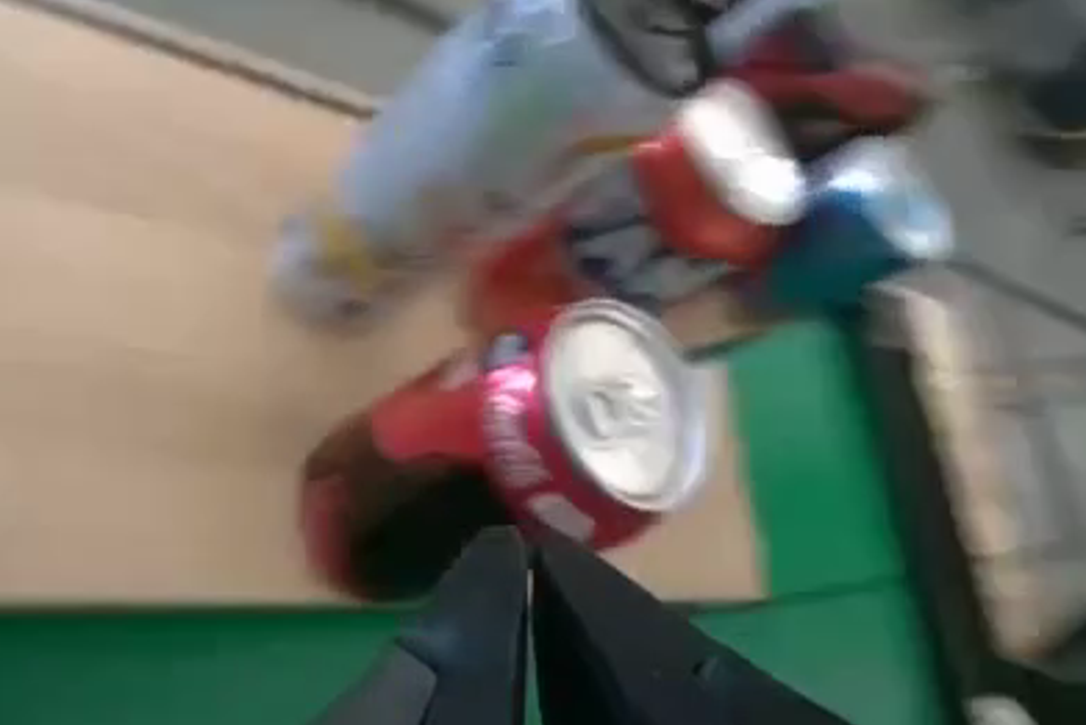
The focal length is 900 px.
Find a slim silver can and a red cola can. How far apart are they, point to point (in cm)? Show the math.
Slim silver can: at (559, 70), depth ≈ 20.8 cm
Red cola can: at (545, 431), depth ≈ 20.6 cm
Offset in the image plane ≈ 8.4 cm
Depth offset = 20.8 - 20.6 = 0.2 cm
Total distance = √(offset in the image plane² + depth offset²) = √(8.4² + 0.2²) = 8.4 cm
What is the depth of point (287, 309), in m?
0.319
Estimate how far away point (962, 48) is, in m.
3.230
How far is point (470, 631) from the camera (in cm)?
7.6
